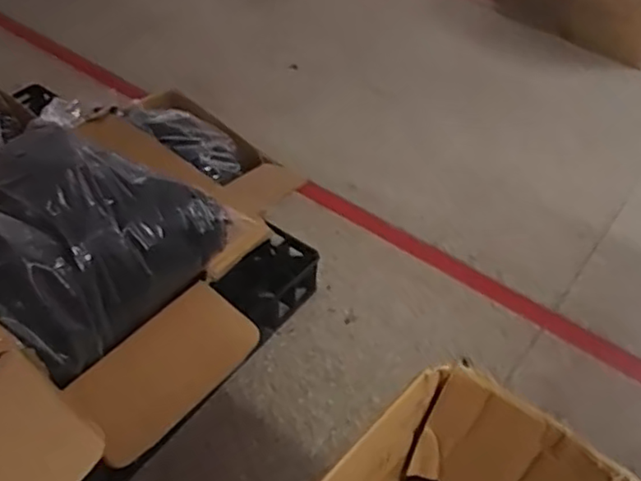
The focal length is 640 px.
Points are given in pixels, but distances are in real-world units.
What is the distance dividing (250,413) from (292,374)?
127 millimetres

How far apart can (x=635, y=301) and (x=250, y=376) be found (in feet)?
3.33

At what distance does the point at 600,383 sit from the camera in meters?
1.43

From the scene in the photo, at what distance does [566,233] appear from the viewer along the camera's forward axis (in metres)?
1.72

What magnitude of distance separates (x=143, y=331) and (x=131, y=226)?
0.17 meters

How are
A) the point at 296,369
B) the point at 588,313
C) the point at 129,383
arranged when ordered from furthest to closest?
1. the point at 588,313
2. the point at 296,369
3. the point at 129,383

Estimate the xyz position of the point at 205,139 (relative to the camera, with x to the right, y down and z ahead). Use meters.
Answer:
(-0.264, -0.230, 1.457)

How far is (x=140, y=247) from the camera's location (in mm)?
1005

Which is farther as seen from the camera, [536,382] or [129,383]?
[536,382]

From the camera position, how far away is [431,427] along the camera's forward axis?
67.2cm

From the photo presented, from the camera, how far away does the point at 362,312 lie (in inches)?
61.85

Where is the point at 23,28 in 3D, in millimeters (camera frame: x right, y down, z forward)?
(-994, -710, 2107)

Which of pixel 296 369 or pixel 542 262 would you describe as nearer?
pixel 296 369

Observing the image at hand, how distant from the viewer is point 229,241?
3.758 ft

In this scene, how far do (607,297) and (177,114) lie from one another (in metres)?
1.15

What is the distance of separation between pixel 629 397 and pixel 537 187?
648 mm

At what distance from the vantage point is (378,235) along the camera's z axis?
170.2 centimetres

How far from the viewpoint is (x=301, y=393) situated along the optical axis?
1.39 m

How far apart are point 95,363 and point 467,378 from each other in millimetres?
617

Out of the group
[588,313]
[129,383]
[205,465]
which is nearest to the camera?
[129,383]

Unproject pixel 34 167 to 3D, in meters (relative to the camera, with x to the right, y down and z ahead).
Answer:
(-0.465, -0.119, 1.019)

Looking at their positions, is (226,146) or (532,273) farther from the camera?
(532,273)

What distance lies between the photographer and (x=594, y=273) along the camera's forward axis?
1.69 metres
